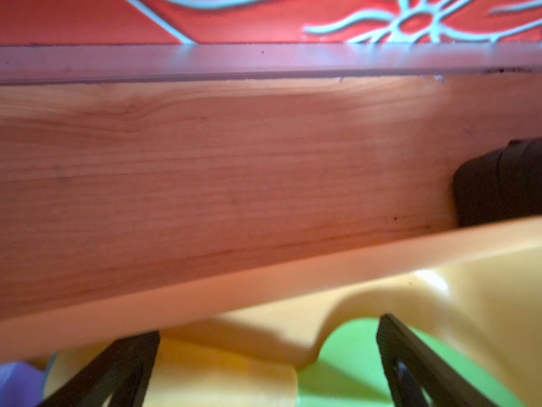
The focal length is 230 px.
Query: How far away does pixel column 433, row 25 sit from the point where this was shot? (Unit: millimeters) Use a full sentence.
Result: Along the camera's viewing axis, pixel column 433, row 25 is 166 mm out.
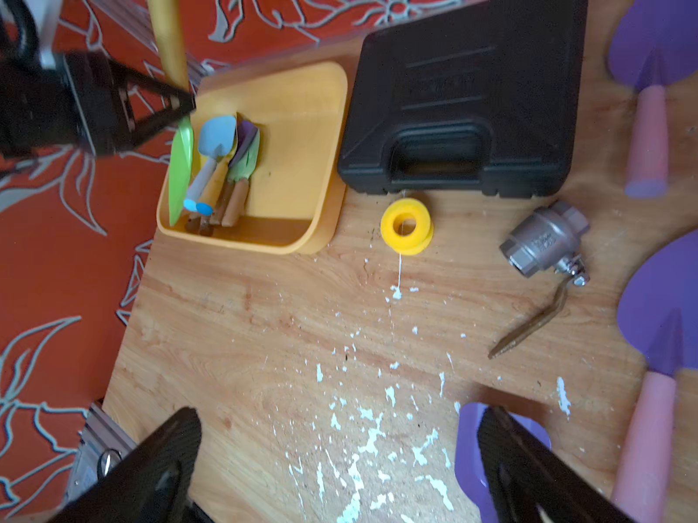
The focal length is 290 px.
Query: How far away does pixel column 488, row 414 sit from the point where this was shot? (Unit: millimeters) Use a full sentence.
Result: Along the camera's viewing axis, pixel column 488, row 414 is 96 mm out.
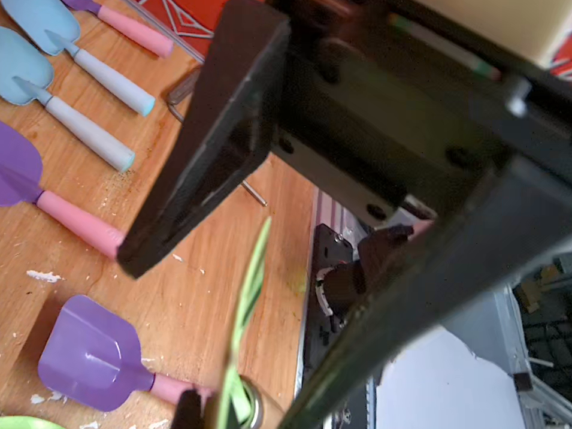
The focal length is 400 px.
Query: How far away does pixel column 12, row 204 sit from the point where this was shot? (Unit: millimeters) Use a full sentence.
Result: Along the camera's viewing axis, pixel column 12, row 204 is 319 mm out.
